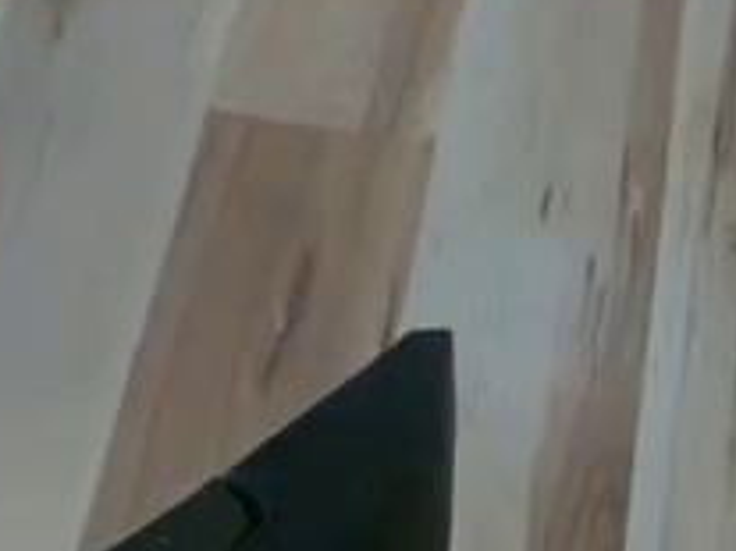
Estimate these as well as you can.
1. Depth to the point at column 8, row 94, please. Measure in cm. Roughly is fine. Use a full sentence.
The point at column 8, row 94 sits 23 cm from the camera.
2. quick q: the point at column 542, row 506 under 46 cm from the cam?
Yes.
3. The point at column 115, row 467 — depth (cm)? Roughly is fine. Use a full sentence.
Relative to the camera, the point at column 115, row 467 sits at a depth of 20 cm.
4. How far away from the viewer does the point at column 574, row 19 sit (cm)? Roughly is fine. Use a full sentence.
The point at column 574, row 19 appears at a camera distance of 23 cm.
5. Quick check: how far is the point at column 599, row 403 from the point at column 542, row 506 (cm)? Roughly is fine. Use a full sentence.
The straight-line distance between the point at column 599, row 403 and the point at column 542, row 506 is 2 cm.
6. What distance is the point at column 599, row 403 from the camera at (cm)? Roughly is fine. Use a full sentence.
Along the camera's viewing axis, the point at column 599, row 403 is 20 cm out.
